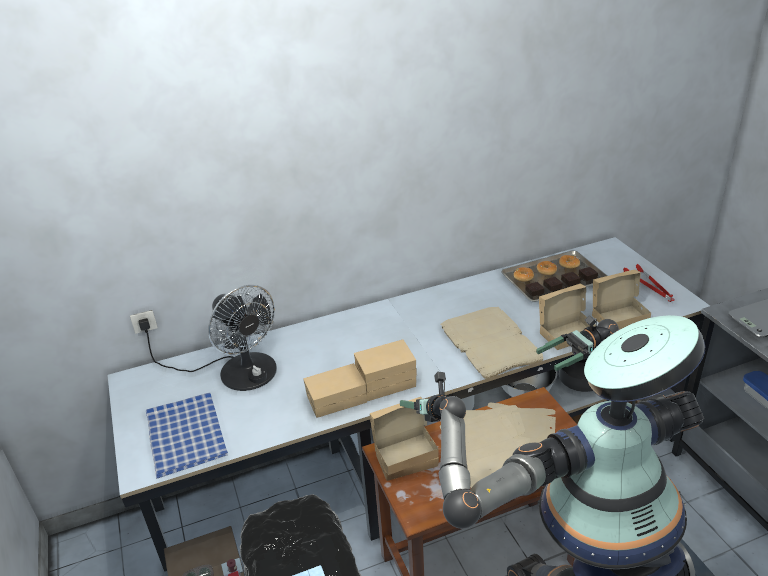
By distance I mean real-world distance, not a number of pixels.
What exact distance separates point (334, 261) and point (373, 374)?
1.985 feet

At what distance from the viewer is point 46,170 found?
7.467ft

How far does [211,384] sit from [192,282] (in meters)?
0.389

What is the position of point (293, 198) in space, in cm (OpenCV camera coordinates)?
(-33.7, -33.3, 265.0)

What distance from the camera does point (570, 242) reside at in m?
3.290

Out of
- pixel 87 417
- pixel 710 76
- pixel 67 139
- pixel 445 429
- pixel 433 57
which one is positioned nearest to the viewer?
pixel 445 429

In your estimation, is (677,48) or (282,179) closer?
(282,179)

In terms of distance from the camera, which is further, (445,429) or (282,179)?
(282,179)

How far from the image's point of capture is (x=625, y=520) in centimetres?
183.5

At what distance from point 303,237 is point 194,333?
1.878 feet

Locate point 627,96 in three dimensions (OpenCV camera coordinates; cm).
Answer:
(102.1, -80.3, 298.3)

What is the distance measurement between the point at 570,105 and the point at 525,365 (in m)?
1.093

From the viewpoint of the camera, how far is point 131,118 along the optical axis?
2291 mm

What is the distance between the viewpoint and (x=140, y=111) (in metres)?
2.290

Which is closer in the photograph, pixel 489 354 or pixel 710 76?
pixel 489 354

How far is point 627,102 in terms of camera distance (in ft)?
9.839

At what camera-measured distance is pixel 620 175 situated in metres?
3.194

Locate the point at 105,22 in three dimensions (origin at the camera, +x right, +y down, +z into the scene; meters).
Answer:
(-0.831, -0.793, 2.124)

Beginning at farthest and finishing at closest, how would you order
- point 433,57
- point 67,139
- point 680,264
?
1. point 680,264
2. point 433,57
3. point 67,139

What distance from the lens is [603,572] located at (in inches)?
75.42

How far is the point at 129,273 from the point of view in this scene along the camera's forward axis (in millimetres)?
2561

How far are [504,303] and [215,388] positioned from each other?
3.956 ft

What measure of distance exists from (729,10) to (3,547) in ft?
11.347
